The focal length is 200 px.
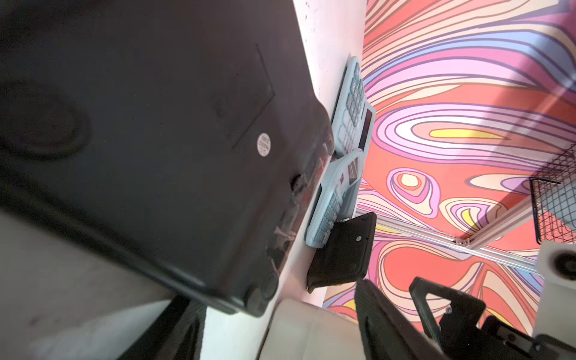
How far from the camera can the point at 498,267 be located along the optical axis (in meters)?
0.698

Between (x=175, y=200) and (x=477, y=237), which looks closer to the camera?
(x=175, y=200)

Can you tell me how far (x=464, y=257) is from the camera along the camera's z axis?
2.413 feet

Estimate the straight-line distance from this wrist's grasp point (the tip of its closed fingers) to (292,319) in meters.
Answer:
0.138

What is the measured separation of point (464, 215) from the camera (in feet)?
2.174

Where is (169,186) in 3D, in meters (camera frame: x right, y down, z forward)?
(-0.035, 0.002, 0.058)

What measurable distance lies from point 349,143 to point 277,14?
0.238 meters

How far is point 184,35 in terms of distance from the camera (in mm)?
58

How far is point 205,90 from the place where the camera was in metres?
0.065

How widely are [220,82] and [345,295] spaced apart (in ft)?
2.743

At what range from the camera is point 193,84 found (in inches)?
2.42

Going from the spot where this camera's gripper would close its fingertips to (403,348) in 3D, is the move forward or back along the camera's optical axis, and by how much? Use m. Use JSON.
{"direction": "back", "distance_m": 0.029}

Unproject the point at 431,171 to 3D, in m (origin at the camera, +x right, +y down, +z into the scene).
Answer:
(0.413, -0.015, 0.582)

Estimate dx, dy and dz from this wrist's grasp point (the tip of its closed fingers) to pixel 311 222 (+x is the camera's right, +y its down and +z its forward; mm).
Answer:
(29, 5, 168)

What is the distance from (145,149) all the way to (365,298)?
0.099 metres

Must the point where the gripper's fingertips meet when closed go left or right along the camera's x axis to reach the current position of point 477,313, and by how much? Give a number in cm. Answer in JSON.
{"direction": "right", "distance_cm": 18.3}

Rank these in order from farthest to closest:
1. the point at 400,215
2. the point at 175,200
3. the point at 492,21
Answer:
the point at 400,215 → the point at 492,21 → the point at 175,200

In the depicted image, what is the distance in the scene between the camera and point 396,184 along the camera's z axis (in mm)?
675

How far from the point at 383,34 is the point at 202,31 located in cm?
41.8

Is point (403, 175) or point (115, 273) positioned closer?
point (115, 273)

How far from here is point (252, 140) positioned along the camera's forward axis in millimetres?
88

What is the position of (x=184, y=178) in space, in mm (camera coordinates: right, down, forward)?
(-32, 1, 62)

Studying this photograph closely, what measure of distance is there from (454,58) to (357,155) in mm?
274

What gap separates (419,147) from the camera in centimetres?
53.3

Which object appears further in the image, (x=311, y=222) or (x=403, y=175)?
(x=403, y=175)

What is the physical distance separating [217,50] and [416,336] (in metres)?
0.110

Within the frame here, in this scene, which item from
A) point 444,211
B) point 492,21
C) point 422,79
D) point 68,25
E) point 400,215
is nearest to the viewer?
point 68,25
